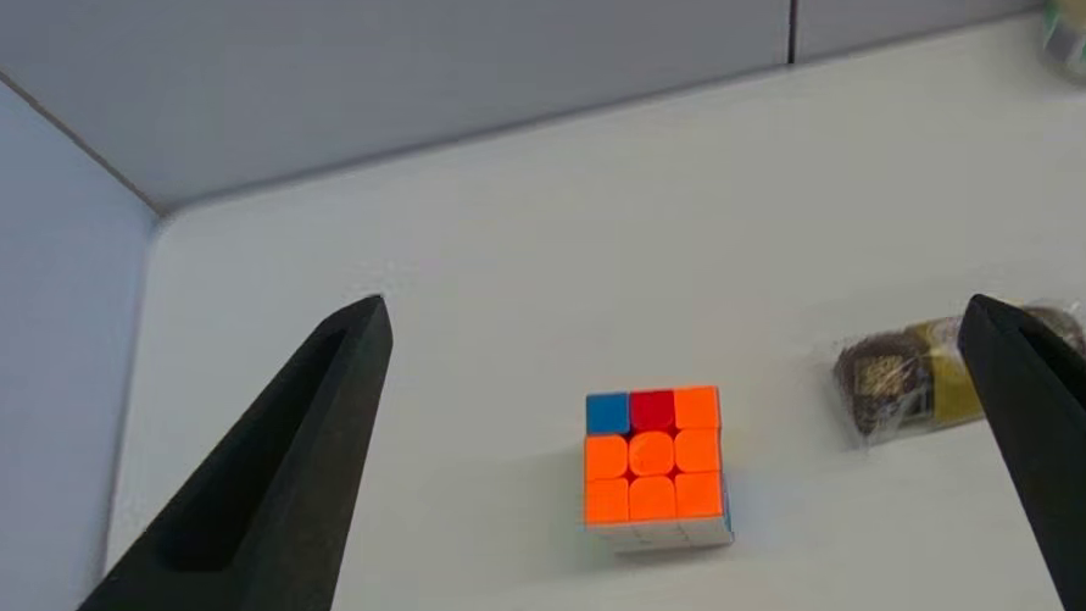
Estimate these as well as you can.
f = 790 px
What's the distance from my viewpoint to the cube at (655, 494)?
31.2 centimeters

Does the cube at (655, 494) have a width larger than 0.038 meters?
yes

